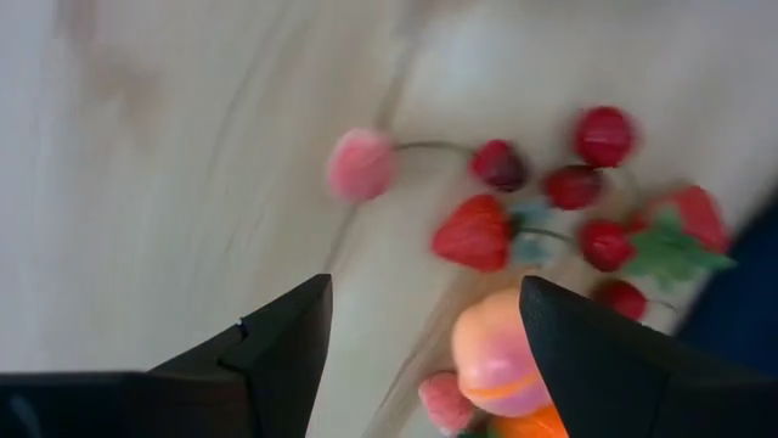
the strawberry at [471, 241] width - 28mm
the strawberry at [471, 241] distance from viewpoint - 165mm
